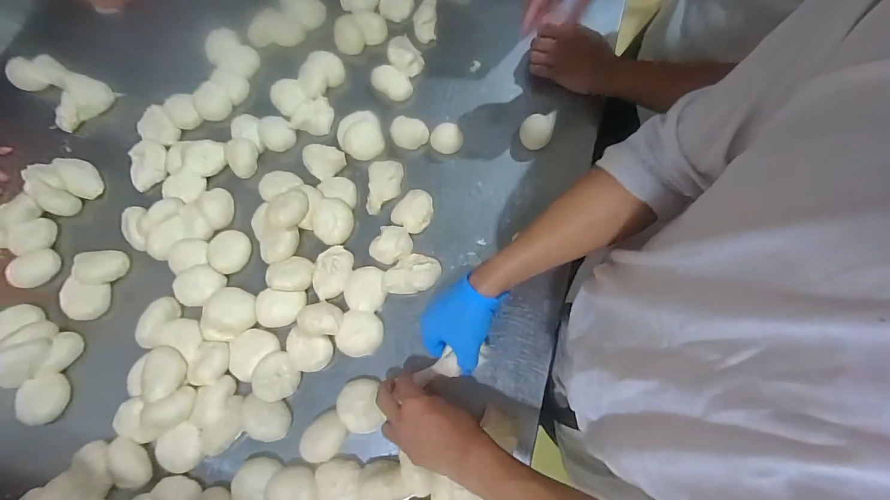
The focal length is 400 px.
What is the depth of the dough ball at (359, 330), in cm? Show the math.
Edge pixels: (335, 335), (384, 335)
Actual size ≈ 6.4 cm
Size in the image = 384 − 335 = 49 px
Distance = focal length × actual size / size in the image = 400 × 6.4 / 49 = 52.2 cm
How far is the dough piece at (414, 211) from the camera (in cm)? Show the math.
Edge pixels: (427, 192), (404, 228)
Actual size ≈ 6.2 cm
Size in the image = √((427 − 404)² + (228 − 192)²) = 43 px
Distance = focal length × actual size / size in the image = 400 × 6.2 / 43 = 57.7 cm
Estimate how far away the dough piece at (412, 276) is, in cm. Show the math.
Edge pixels: (384, 273), (441, 273)
Actual size ≈ 7.8 cm
Size in the image = 441 − 384 = 57 px
Distance = focal length × actual size / size in the image = 400 × 7.8 / 57 = 54.7 cm
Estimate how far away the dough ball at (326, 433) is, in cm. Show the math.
Edge pixels: (341, 421), (303, 459)
Actual size ≈ 6.5 cm
Size in the image = √((341 − 303)² + (459 − 421)²) = 54 px
Distance = focal length × actual size / size in the image = 400 × 6.5 / 54 = 48.1 cm
